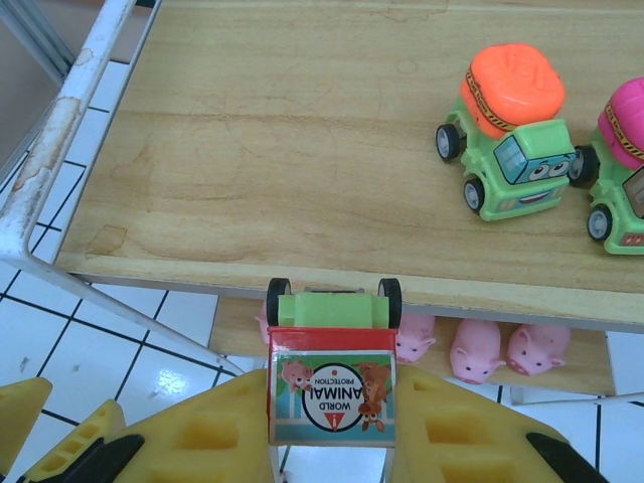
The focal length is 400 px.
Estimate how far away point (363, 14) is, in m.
0.186
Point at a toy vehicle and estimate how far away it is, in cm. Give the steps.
Location: (517, 155)
Edge pixels: (489, 47), (516, 215)
Apparent span = √((516 − 489)² + (215 − 47)²) = 170 px
Physical span ≈ 5.5 cm
Distance = focal length × physical span / apparent span = 400 × 5.5 / 170 = 12.9 cm
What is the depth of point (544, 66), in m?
0.122
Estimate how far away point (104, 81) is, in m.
0.637
